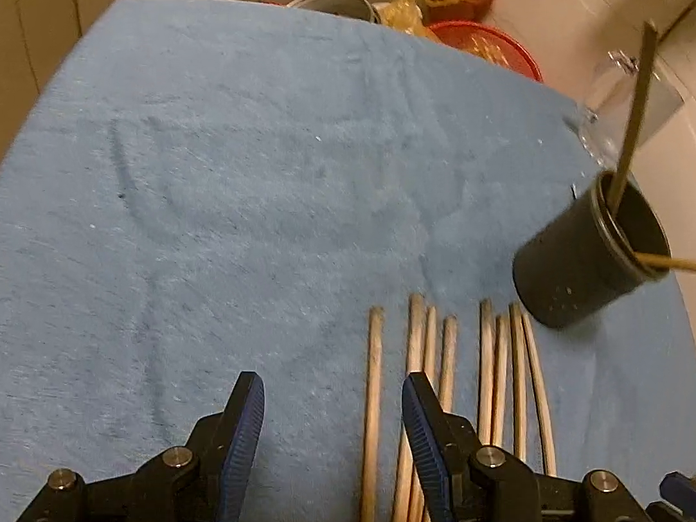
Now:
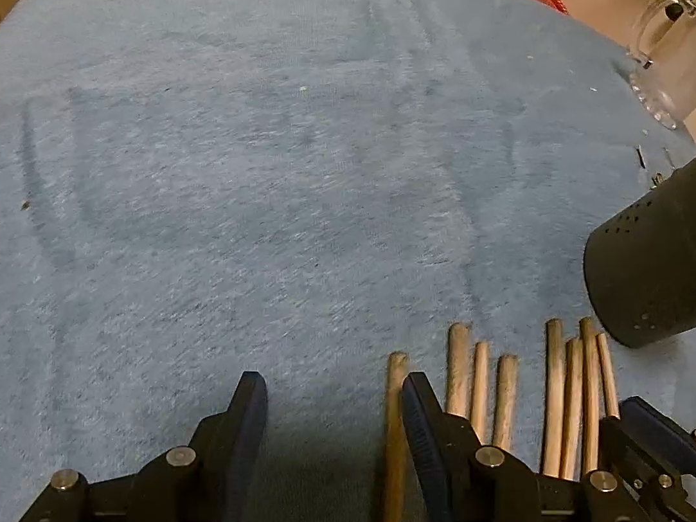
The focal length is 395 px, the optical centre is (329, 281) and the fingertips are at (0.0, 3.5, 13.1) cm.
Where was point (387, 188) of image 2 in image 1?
[373, 209]
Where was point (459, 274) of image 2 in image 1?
[417, 265]
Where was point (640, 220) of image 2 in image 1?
[550, 234]
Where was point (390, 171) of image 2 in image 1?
[375, 197]
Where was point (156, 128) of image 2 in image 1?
[219, 156]
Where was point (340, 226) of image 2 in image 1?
[342, 230]
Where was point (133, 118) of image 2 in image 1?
[201, 147]
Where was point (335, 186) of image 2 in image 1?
[339, 205]
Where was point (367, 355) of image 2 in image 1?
[356, 308]
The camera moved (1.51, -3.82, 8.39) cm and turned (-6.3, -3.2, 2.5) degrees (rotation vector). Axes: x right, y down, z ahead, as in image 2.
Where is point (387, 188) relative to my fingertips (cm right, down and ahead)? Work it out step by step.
Match in image 1: (373, 209)
Lens distortion: small
Without the rotation = (373, 209) rotated by (6.3, 3.2, -2.5) degrees = (393, 160)
Disparity in y = 160 − 188 = -28 px
Pixels from centre = 160 − 281 = -121 px
Depth = (focal length × move down − pixels from centre × move ahead) / disparity = (395 × (-3.82) − (-121) × 8.39) / (-28) = (-1508.9 − (-1015.19)) / (-28) = -493.71 / (-28) = 17.6 cm
Right of the camera = (x − centre x) × depth / focal length = (387 − 329) × 17.6 / 395 = 2.6 cm
Down from the camera = (y − centre y) × depth / focal length = (188 − 281) × 17.6 / 395 = -4.1 cm
Offset = (right, down, depth) − fingertips = (2.6, -4.1, 17.6) − (0.0, 3.5, 13.1) = (2.6, -7.6, 4.5) cm
Is that point where the fingertips would close? no
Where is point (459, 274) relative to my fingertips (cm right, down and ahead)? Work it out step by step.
Match in image 1: (417, 265)
Lens distortion: small
Without the rotation = (417, 265) rotated by (6.3, 3.2, -2.5) degrees = (440, 216)
Disparity in y = 216 − 274 = -58 px
Pixels from centre = 216 − 281 = -65 px
Depth = (focal length × move down − pixels from centre × move ahead) / disparity = (395 × (-3.82) − (-65) × 8.39) / (-58) = (-1508.9 − (-545.35)) / (-58) = -963.55 / (-58) = 16.6 cm
Right of the camera ≈ 5.7 cm
Down from the camera ≈ -0.3 cm
Offset = (right, down, depth) − fingertips = (5.7, -0.3, 16.6) − (0.0, 3.5, 13.1) = (5.7, -3.8, 3.5) cm
Is that point where the fingertips would close? no
